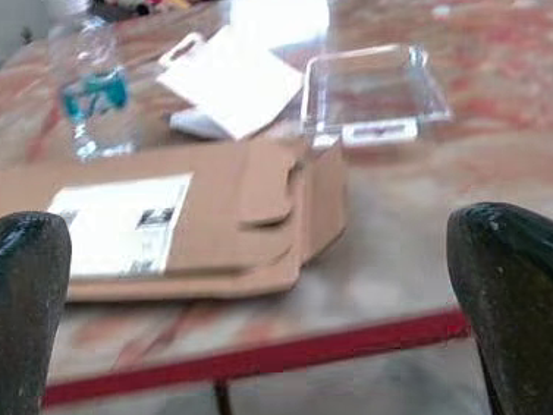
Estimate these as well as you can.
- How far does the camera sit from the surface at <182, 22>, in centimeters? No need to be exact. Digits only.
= 88
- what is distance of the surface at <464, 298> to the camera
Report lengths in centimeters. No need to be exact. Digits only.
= 10
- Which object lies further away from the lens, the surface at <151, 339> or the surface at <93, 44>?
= surface at <93, 44>
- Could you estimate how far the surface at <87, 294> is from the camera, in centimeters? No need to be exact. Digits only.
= 29
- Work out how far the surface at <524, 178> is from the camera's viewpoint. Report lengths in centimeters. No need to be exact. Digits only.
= 35
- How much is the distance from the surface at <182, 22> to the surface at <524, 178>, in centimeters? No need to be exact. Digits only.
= 65
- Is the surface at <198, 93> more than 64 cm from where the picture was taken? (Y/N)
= N.
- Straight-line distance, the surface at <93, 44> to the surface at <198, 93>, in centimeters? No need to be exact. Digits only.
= 9
